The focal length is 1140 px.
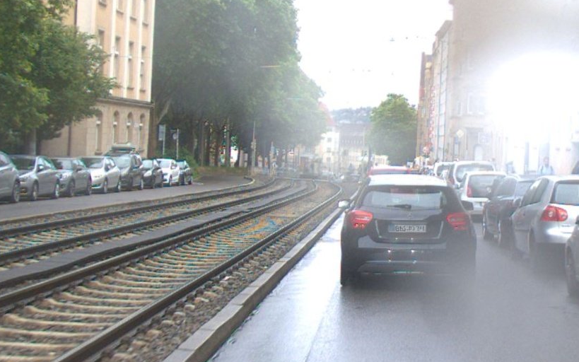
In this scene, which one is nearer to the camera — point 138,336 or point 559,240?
point 138,336

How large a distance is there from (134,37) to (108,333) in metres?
63.9

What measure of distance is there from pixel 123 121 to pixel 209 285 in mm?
57506

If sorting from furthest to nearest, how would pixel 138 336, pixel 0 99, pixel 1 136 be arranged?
1. pixel 1 136
2. pixel 0 99
3. pixel 138 336

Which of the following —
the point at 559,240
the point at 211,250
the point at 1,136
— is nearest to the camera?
the point at 559,240

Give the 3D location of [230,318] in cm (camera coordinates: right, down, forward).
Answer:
(-53, 118, 1042)

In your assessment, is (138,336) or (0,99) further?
(0,99)

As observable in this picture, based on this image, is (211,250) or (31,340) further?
(211,250)

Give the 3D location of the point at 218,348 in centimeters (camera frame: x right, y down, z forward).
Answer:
(-56, 128, 927)

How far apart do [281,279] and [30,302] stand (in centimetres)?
369

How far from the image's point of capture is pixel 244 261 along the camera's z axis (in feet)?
58.8

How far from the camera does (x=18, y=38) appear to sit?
45.5m

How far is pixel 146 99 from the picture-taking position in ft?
256

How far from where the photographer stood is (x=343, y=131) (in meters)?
14.1

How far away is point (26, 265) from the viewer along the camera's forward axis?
16464 mm

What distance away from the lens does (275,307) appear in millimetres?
12267

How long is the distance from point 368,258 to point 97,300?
3.24 m

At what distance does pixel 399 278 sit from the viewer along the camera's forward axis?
1403cm

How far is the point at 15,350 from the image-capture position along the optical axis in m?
9.77

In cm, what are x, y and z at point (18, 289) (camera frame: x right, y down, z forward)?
(-315, 121, 1380)

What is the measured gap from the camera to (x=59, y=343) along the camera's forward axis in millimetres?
10302

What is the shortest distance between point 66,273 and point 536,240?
6844mm

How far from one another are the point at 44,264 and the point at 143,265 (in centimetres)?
185
